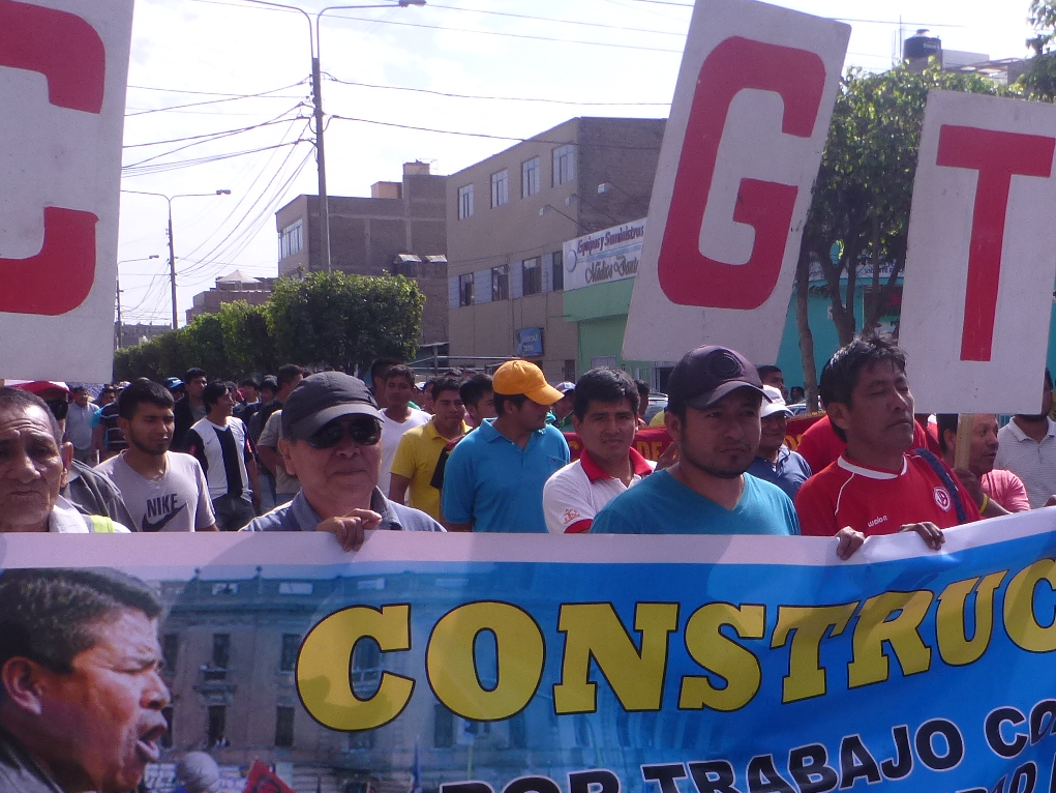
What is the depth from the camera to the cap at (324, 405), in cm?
275.0
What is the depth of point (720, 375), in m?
2.98
